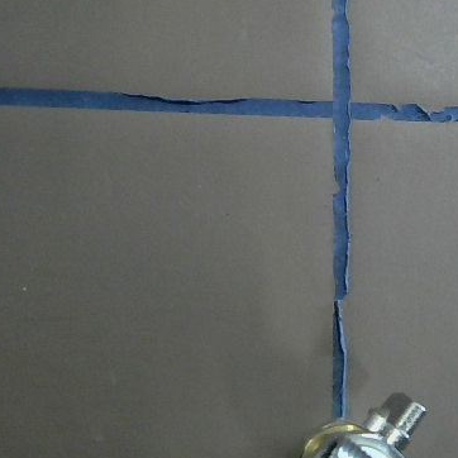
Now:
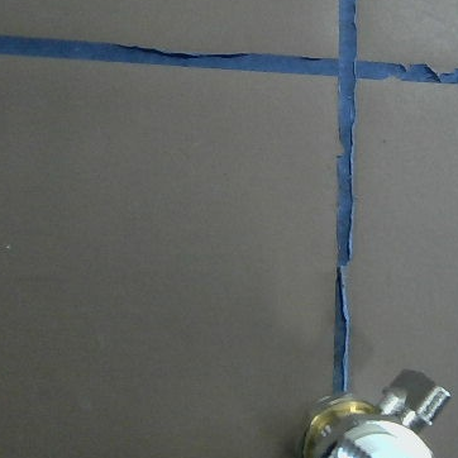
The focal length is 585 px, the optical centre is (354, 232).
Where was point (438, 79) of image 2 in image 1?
[428, 118]
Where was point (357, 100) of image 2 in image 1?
[351, 140]
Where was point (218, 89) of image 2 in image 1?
[219, 133]
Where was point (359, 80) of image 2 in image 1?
[353, 121]
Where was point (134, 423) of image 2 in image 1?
[144, 454]
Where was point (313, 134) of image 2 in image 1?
[309, 174]
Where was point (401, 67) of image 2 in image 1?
[393, 107]
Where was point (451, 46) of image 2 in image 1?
[440, 85]
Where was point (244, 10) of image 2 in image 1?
[243, 57]
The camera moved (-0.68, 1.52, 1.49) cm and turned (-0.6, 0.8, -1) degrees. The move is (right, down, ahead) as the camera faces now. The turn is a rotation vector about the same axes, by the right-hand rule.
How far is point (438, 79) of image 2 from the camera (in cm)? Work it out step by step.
Same point in image 1: (428, 118)
Lens distortion: small
Without the rotation = (428, 118) rotated by (0.6, -0.8, 1) degrees = (422, 113)
Shift in y = 113 - 79 = 34 px
Pixels from centre = 113 - 232 = -119 px
Depth = (focal length · move down - pixels from centre · move ahead) / shift = (585 · 1.52 - (-119) · 1.49) / 34 = (889.2 - (-177.31)) / 34 = 1066.51 / 34 = 31.4 cm
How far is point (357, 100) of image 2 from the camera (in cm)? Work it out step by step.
Same point in image 1: (351, 140)
Lens distortion: small
Without the rotation = (351, 140) rotated by (0.6, -0.8, 1) degrees = (344, 134)
Shift in y = 134 - 100 = 34 px
Pixels from centre = 134 - 232 = -98 px
Depth = (focal length · move down - pixels from centre · move ahead) / shift = (585 · 1.52 - (-98) · 1.49) / 34 = (889.2 - (-146.02)) / 34 = 1035.22 / 34 = 30.4 cm
